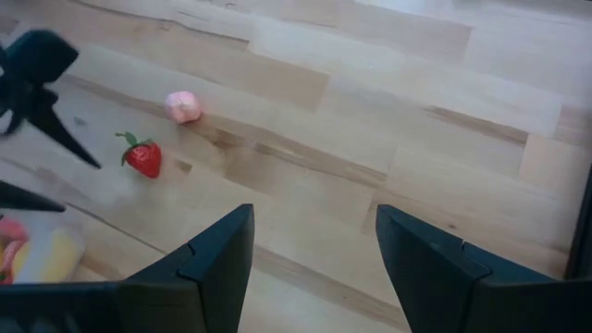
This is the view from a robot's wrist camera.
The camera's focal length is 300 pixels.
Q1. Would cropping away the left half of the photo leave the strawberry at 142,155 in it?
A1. No

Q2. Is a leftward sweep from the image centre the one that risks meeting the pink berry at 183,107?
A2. Yes

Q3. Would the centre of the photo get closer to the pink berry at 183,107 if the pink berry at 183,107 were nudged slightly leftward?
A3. No

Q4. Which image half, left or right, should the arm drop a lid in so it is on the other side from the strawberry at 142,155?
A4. Right

